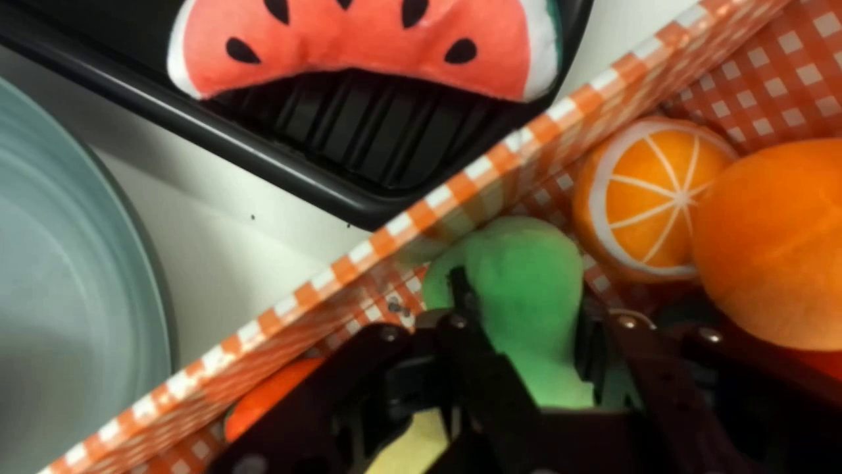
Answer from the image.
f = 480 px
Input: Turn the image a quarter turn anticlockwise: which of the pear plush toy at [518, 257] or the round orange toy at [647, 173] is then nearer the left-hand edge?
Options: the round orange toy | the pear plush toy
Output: the round orange toy
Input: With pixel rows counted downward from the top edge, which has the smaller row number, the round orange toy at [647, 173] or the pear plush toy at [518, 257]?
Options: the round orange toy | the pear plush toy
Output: the round orange toy
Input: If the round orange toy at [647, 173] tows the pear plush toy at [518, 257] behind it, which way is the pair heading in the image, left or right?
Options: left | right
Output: right
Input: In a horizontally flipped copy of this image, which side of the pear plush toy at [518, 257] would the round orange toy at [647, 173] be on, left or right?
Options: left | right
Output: left
